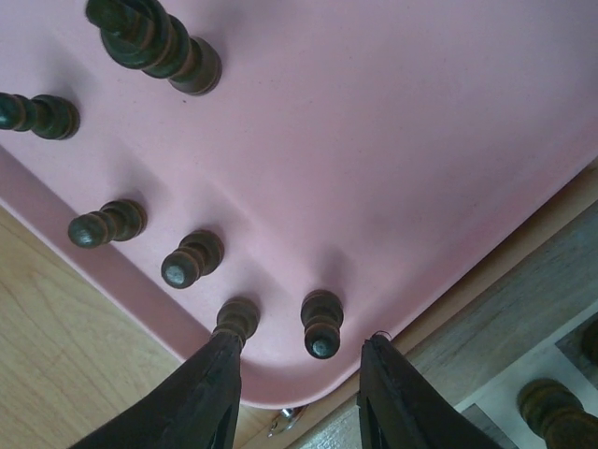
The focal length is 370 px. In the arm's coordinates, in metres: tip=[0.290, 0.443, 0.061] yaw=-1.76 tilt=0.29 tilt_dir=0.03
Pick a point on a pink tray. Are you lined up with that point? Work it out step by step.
Pink tray: pixel (391, 140)
Going straight down, the gripper lands at: (308, 315)
Error right in the image: about 0.027 m
Error up in the image: about 0.056 m
Image right, in the arm's axes = (cos(yaw), sin(yaw)) = (cos(-1.76), sin(-1.76)) = (-0.188, -0.982)
Image up, in the arm's axes = (-sin(yaw), cos(yaw)) = (0.982, -0.188)
Move = error right * image right + error up * image up = 0.027 * (-0.188, -0.982) + 0.056 * (0.982, -0.188) = (0.050, -0.037) m
Target = tip + move = (0.290, 0.443) + (0.050, -0.037) = (0.340, 0.406) m
Distance to move = sqrt(0.050^2 + (-0.037)^2) = 0.062 m
Lined up (within 0.02 m)? 0.062 >= 0.02, so no
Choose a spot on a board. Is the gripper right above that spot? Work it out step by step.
Board: pixel (551, 310)
Going straight down, the gripper lands at: (308, 315)
Error right in the image: about 0.074 m
Error up in the image: about 0.006 m
Image right, in the arm's axes = (cos(yaw), sin(yaw)) = (cos(-1.76), sin(-1.76)) = (-0.188, -0.982)
Image up, in the arm's axes = (-sin(yaw), cos(yaw)) = (0.982, -0.188)
Move = error right * image right + error up * image up = 0.074 * (-0.188, -0.982) + 0.006 * (0.982, -0.188) = (-0.008, -0.074) m
Target = tip + move = (0.290, 0.443) + (-0.008, -0.074) = (0.282, 0.369) m
Distance to move = sqrt((-0.008)^2 + (-0.074)^2) = 0.074 m
Lined up (within 0.02 m)? 0.074 >= 0.02, so no
